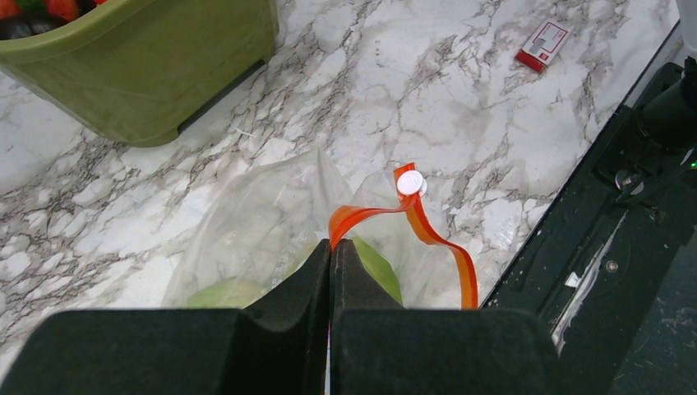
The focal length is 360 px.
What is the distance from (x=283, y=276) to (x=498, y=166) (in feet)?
0.838

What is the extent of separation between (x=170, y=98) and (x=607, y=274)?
1.497 ft

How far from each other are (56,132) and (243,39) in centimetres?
23.0

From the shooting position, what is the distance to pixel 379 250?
355 mm

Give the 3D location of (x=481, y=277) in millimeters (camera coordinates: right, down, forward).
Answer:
(126, 74, 346)

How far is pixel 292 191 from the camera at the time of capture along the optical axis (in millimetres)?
370

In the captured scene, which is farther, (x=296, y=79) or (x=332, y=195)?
(x=296, y=79)

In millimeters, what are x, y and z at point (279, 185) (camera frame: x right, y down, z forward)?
(-75, -17, 371)

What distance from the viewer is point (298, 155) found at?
38.3 centimetres

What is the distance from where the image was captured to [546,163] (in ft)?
1.284

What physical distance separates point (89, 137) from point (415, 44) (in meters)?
0.389

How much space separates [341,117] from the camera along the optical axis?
0.402 meters

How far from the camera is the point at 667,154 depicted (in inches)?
15.14

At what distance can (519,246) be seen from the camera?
0.358 metres

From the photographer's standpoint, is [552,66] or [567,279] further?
[552,66]

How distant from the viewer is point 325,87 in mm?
415

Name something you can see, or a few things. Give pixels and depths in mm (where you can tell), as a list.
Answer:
- orange-red zipper strip [427,234]
- small red-and-white card [542,44]: 431 mm

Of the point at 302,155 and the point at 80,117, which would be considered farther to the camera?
the point at 302,155
